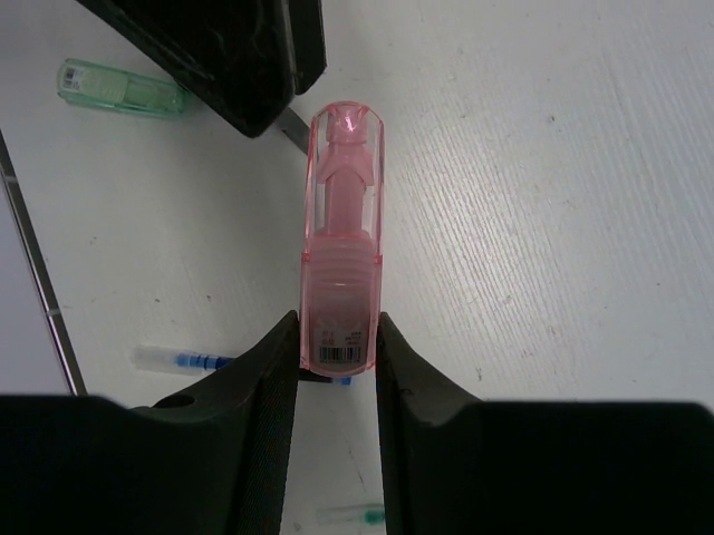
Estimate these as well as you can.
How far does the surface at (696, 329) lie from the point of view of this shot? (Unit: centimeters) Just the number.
25.7
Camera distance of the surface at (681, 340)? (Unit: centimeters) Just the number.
25.8
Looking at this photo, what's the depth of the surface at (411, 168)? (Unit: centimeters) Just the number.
27.2
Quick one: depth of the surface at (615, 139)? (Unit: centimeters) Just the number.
26.1
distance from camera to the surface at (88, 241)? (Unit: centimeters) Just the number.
28.9
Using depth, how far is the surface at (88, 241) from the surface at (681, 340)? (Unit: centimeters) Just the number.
37.9
